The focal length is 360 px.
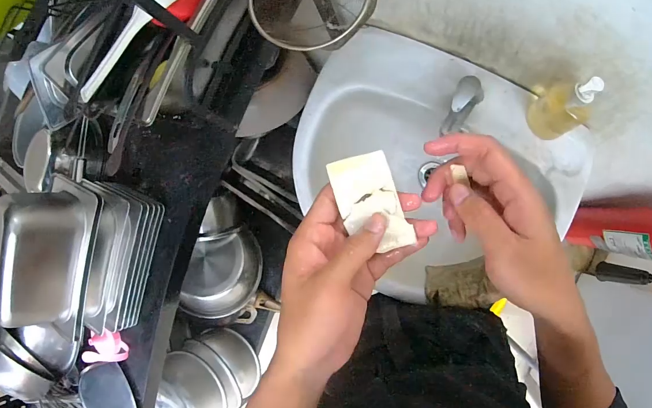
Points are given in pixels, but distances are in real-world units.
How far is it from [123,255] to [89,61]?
239 mm

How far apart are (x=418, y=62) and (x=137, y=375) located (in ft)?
2.315

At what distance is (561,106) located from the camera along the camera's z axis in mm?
434

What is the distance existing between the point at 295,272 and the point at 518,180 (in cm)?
15.5

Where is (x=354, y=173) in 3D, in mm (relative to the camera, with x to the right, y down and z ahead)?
(19, -21, 236)

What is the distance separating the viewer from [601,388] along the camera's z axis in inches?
8.30

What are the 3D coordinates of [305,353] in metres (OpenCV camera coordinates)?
(-0.014, 0.095, 0.212)

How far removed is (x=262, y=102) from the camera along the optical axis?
2.965 ft

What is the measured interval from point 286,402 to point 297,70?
789 mm

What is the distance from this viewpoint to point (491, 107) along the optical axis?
21.90 inches

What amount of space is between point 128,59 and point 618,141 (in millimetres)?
769

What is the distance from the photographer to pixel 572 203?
20.04 inches

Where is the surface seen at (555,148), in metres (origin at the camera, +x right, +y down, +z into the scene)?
(0.398, -0.115, 0.527)

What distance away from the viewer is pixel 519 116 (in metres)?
0.540

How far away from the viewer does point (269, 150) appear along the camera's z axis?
0.937m

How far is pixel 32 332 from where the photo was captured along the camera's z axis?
0.407 meters

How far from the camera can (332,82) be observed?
62.4 cm
